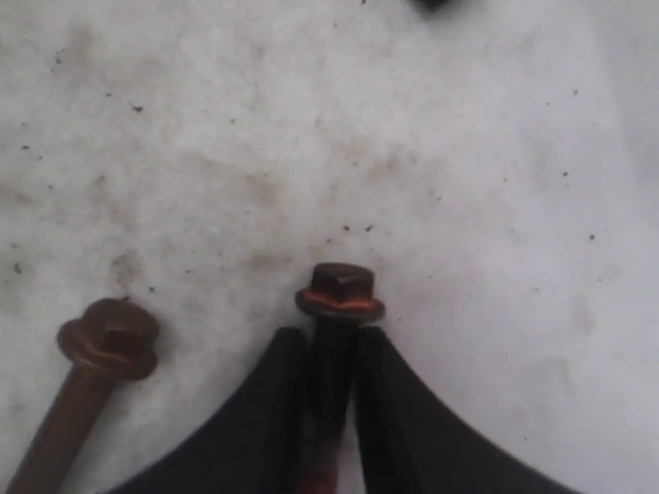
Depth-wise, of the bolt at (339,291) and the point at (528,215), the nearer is the bolt at (339,291).
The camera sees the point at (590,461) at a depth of 5.5 in.
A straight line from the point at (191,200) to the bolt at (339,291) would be 1.6 in long.
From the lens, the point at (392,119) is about 4.8 in away.
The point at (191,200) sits 4.5 in from the camera.
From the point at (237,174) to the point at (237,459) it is 2.6 in.
